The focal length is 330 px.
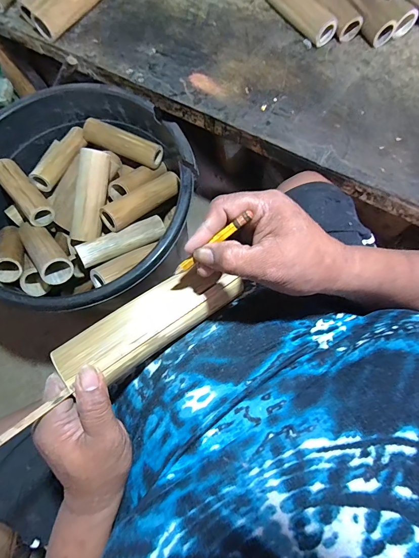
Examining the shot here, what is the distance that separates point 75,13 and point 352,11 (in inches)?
23.28

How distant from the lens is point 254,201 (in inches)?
9.72

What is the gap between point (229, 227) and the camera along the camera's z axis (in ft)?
0.830

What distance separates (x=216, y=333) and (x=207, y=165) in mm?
1006

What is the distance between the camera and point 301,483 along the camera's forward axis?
0.201 m

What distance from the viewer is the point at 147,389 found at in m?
0.306

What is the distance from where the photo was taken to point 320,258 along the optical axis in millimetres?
247

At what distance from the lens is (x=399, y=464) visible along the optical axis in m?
0.187

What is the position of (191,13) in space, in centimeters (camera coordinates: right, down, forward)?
(-4.3, -61.7, 75.8)

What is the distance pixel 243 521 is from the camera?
198mm

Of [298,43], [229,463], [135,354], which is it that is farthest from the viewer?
[298,43]

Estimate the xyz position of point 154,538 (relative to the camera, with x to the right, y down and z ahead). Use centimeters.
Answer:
(-3.6, 17.1, 21.5)

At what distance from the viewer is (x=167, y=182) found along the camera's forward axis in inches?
27.20

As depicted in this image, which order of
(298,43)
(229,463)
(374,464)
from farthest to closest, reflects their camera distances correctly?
(298,43) → (229,463) → (374,464)

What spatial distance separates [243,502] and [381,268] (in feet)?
0.681

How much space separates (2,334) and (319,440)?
1.141 m

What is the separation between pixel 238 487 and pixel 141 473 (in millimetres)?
102

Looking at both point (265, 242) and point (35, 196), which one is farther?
point (35, 196)

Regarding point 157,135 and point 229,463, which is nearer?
point 229,463

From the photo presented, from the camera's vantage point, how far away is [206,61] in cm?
71.3

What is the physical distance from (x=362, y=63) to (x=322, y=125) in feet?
0.639

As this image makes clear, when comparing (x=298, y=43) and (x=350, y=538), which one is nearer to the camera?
(x=350, y=538)

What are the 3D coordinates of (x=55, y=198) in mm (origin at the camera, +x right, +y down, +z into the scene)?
(-338, -177, 720)
